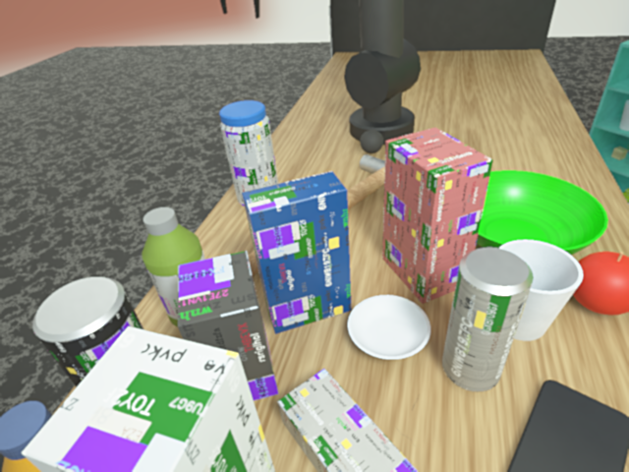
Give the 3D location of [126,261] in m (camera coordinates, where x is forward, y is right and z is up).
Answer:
(1.825, -0.831, -0.111)

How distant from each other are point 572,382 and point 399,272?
201mm

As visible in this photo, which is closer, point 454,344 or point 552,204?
point 454,344

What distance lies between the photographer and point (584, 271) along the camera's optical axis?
422 millimetres

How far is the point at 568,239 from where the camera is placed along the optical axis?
51.7 cm

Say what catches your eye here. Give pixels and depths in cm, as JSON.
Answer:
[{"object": "box", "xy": [227, 316], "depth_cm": 31.7}, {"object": "jar", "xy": [249, 147], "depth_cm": 58.1}, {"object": "can", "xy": [485, 317], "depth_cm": 31.7}]

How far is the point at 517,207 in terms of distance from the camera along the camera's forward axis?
0.580 meters

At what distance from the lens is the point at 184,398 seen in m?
0.192

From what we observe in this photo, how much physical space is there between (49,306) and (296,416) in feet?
0.757

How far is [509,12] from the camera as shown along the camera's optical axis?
3.785ft

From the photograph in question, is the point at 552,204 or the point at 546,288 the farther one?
the point at 552,204

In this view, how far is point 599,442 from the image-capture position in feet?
1.081

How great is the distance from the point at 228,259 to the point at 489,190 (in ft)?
1.319

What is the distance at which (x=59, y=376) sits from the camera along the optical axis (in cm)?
137.2

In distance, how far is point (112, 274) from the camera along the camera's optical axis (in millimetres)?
1759

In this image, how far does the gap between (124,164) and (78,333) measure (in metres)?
2.526

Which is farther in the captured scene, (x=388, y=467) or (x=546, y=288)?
(x=546, y=288)

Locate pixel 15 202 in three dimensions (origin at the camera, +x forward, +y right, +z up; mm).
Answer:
(2324, -1683, 191)
